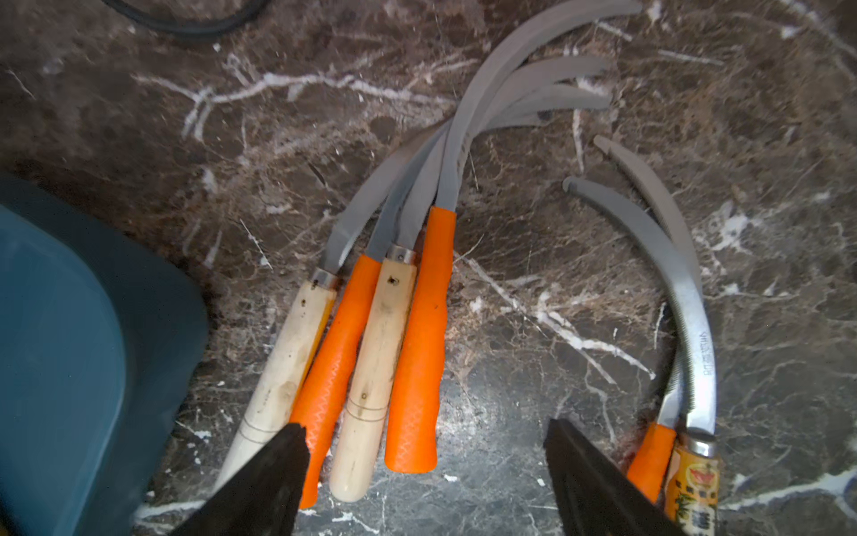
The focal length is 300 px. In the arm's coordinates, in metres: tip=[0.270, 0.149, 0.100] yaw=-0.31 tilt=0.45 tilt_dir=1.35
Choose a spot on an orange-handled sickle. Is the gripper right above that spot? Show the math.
Orange-handled sickle: pixel (415, 399)
Where the gripper would land: (435, 358)
Error right in the image ~ -0.011 m
Error up in the image ~ -0.021 m
Image right, in the arm's axes = (cos(yaw), sin(yaw)) = (cos(-0.31), sin(-0.31)) = (0.952, -0.305)
Image up, in the arm's axes = (-sin(yaw), cos(yaw)) = (0.305, 0.952)
Move = error right * image right + error up * image up = -0.011 * (0.952, -0.305) + (-0.021) * (0.305, 0.952) = (-0.017, -0.017) m
Goal = tip + move = (0.270, 0.149) + (-0.017, -0.017) = (0.253, 0.132) m
Length of the move = sqrt((-0.017)**2 + (-0.017)**2) = 0.024 m
Lined up (within 0.02 m)? 0.024 >= 0.02, so no
